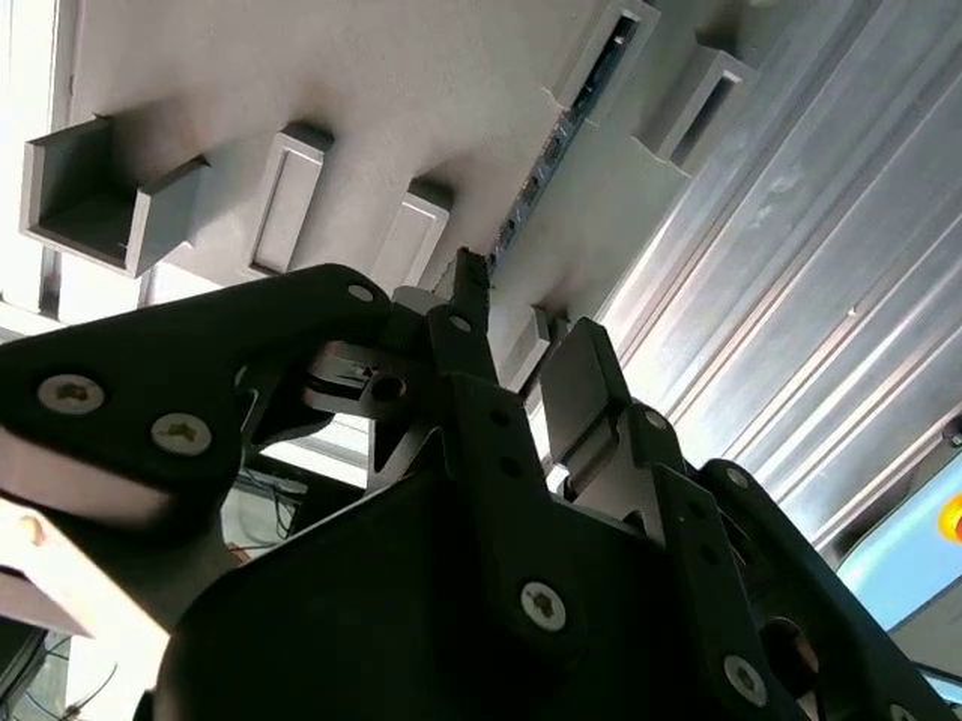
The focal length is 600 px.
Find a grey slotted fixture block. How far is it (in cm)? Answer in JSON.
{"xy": [295, 158], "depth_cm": 20.3}
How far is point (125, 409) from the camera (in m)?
0.069
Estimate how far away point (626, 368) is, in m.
0.263
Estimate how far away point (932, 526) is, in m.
0.266
